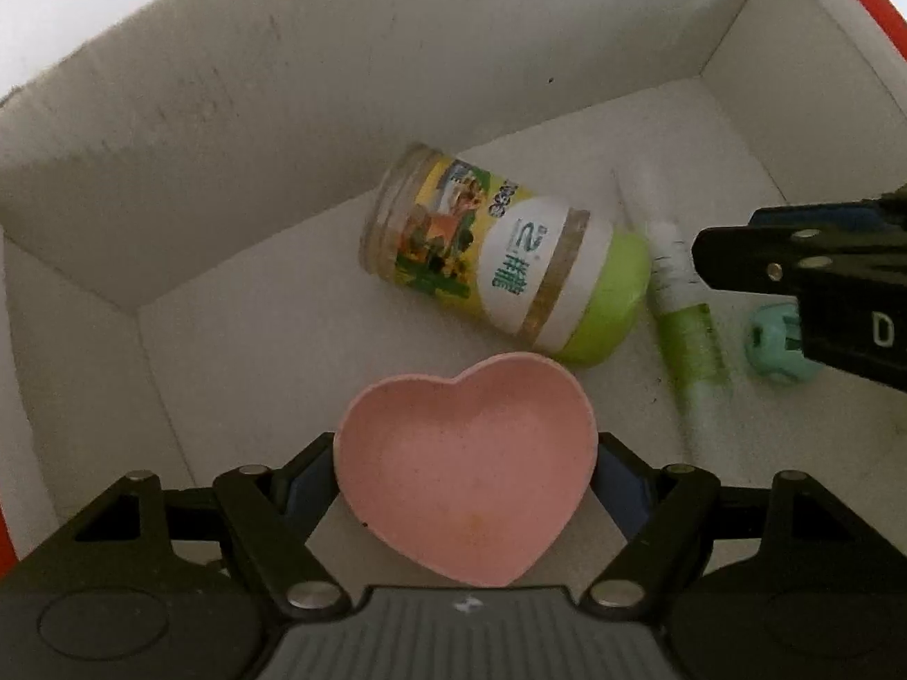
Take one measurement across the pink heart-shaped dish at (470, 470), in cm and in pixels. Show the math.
Real size ≈ 5.9 cm
Edges: (356, 397), (576, 507)
Size in the image = √((576 − 356)² + (507 − 397)²) = 246 px
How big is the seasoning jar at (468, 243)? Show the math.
Real size ≈ 7.3 cm
Edges: (374, 204), (636, 312)
Size in the image = √((636 − 374)² + (312 − 204)²) = 283 px
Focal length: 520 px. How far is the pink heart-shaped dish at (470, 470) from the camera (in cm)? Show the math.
Distance = focal length × real size ÷ size in the image = 520 × 5.9 ÷ 246 = 12.5 cm
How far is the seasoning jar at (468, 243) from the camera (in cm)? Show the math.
Distance = focal length × real size ÷ size in the image = 520 × 7.3 ÷ 283 = 13.4 cm
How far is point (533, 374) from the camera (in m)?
0.125
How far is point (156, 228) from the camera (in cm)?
13.0
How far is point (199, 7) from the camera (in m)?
0.080
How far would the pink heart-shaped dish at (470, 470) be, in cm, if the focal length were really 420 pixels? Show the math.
Distance = focal length × real size ÷ size in the image = 420 × 5.9 ÷ 246 = 10.1 cm
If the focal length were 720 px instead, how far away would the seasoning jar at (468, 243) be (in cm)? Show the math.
Distance = focal length × real size ÷ size in the image = 720 × 7.3 ÷ 283 = 18.6 cm
